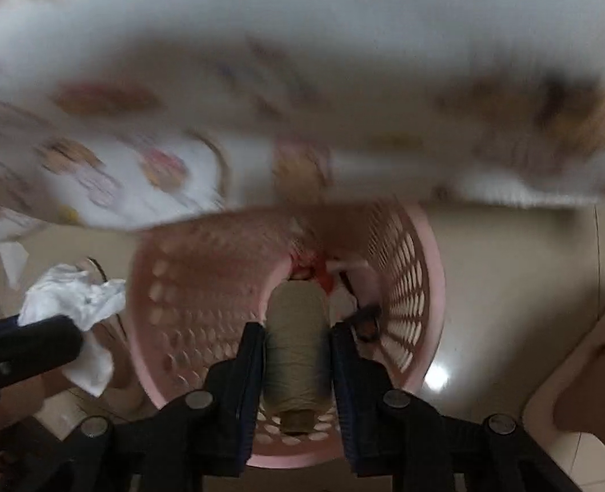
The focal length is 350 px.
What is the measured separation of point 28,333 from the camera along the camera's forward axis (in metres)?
0.095

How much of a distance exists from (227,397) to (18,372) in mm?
79

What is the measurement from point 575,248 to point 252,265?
0.428m

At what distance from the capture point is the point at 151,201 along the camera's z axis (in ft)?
0.485

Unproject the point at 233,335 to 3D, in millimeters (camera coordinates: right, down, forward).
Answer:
(-79, 103, 388)

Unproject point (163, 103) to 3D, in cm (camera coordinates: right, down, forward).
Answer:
(-3.4, -3.5, 7.6)

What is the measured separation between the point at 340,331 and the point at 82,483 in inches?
3.47

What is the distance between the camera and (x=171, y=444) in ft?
0.199

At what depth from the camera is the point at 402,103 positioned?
0.190ft

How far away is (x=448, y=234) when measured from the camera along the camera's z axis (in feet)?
1.343

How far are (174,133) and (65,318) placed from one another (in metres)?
0.085

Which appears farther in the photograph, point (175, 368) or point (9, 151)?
point (175, 368)

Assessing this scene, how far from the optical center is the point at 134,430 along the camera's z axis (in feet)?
0.225

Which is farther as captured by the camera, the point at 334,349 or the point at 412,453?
the point at 334,349

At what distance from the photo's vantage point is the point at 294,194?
0.128 metres

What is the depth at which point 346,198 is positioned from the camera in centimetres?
12.3

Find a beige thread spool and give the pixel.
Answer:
[297, 354]

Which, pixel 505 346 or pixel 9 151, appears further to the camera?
pixel 505 346
